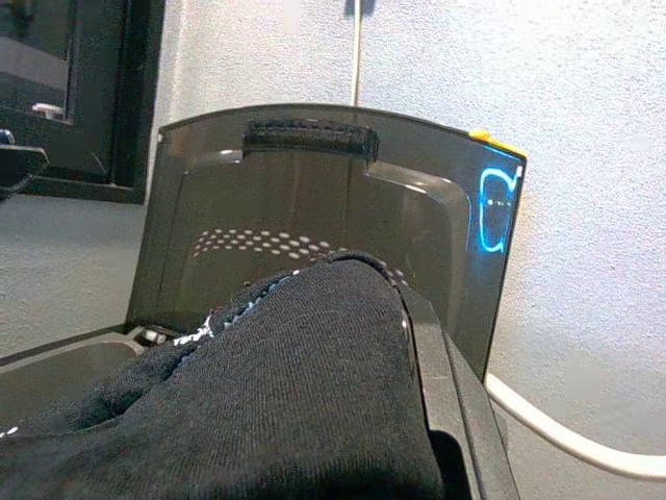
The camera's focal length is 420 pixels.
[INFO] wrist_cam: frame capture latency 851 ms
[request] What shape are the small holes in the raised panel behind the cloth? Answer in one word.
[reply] Oval
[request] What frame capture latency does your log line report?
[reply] The log line reports a frame capture latency of 851 ms.
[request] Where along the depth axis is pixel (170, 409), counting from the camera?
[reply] About 7.2 cm
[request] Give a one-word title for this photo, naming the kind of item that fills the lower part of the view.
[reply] Fabric
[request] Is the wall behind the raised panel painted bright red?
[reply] No, the wall is a pale whitish grey.
